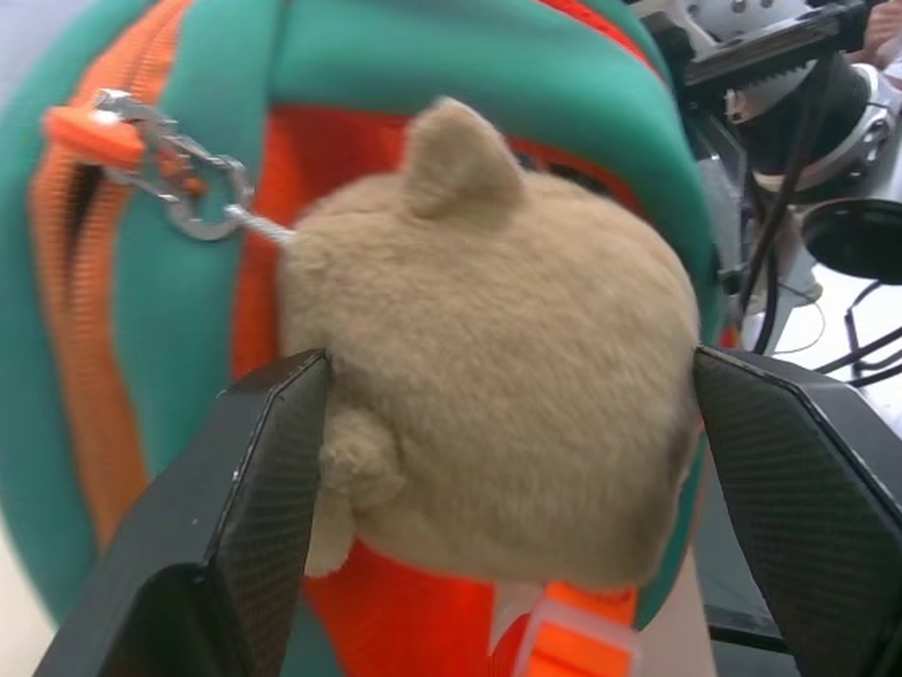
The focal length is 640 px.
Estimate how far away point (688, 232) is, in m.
0.126
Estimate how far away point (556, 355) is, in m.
0.091
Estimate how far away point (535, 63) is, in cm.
11.5
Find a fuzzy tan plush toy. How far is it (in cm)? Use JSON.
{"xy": [506, 328], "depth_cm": 9.2}
